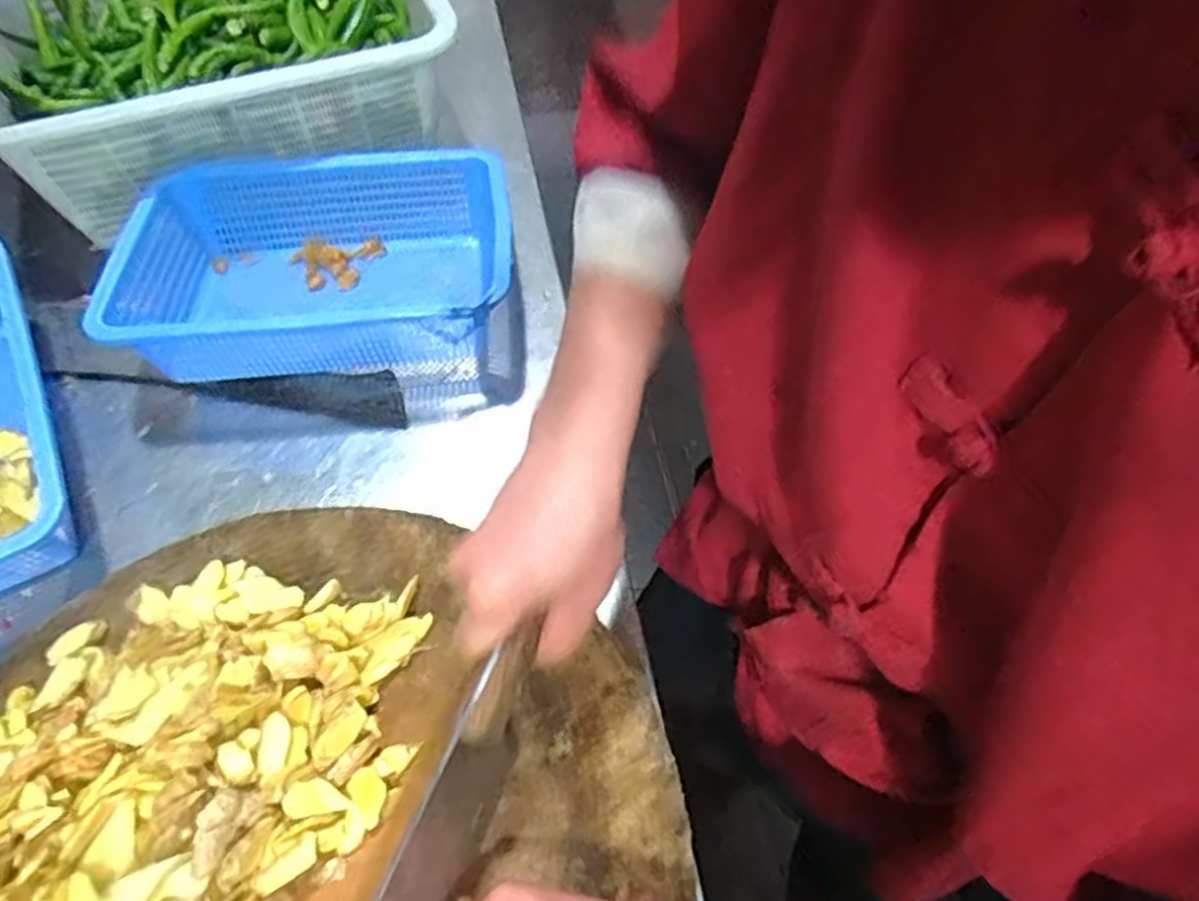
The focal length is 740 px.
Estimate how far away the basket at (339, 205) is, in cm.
64.9
